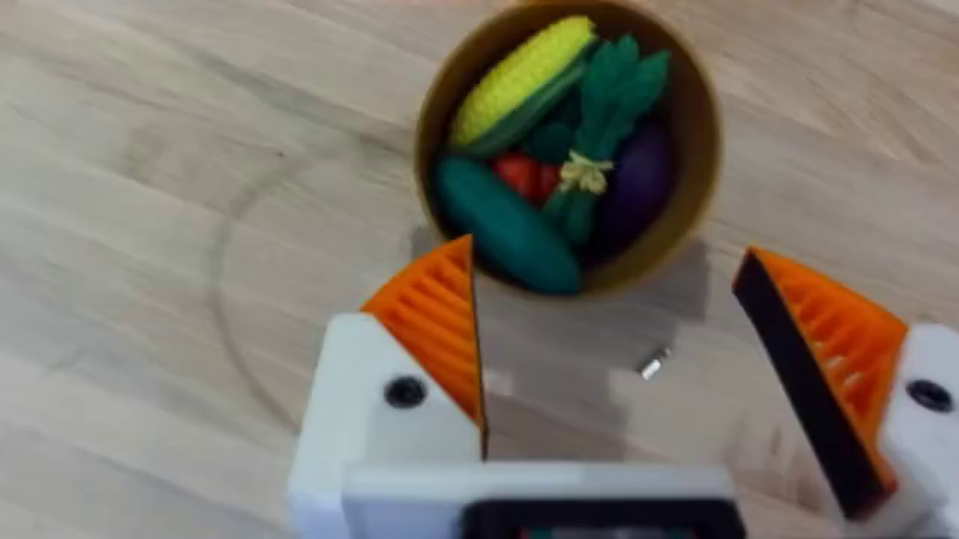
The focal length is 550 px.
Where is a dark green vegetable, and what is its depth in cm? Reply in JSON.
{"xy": [508, 225], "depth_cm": 28.0}
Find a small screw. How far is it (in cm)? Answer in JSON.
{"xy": [655, 364], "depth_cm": 35.1}
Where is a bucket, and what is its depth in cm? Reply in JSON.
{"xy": [690, 180], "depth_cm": 27.4}
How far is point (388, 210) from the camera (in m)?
0.358
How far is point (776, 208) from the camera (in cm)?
35.2
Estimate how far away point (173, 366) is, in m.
0.356
